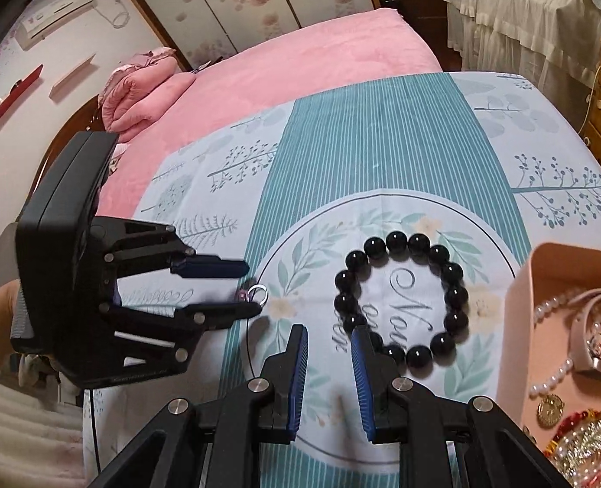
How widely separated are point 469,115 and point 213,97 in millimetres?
1168

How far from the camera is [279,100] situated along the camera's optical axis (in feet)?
2.31

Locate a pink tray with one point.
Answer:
[533,275]

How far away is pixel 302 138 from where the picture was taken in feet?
1.00

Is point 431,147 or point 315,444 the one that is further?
point 431,147

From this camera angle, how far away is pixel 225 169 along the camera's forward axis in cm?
33.8

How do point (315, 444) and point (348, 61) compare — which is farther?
point (348, 61)

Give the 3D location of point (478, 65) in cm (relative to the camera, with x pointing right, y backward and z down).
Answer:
(95.8, -100.1, -106.5)

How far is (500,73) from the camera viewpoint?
24.9 centimetres

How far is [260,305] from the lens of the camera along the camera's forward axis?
188 millimetres

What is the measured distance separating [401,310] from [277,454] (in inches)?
5.08

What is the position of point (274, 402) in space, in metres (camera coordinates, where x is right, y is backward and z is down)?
(-0.009, -0.073, 0.049)

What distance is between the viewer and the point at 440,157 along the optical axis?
0.21m

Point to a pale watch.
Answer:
[594,336]

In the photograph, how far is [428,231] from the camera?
0.583 feet

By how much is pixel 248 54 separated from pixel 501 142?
182.1 cm

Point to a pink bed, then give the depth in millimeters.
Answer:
(272, 75), 888 millimeters

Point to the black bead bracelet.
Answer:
(403, 301)

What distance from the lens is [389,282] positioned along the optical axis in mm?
170

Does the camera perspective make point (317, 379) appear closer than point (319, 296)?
Yes

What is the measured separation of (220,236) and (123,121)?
1855 millimetres
